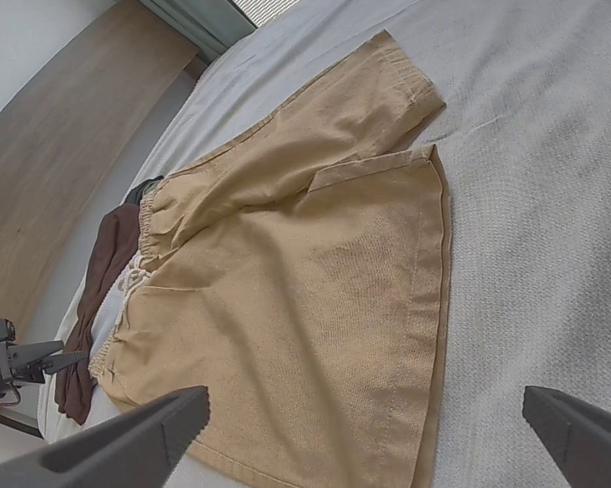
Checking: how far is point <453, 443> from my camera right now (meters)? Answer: About 0.143 m from the camera.
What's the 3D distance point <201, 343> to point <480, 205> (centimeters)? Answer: About 29.2 cm, straight-line.
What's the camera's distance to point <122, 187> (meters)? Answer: Around 1.073 m.
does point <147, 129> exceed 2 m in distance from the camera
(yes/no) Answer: no
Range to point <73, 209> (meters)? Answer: Somewhere near 0.940 m.
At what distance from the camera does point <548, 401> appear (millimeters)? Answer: 70 mm from the camera.
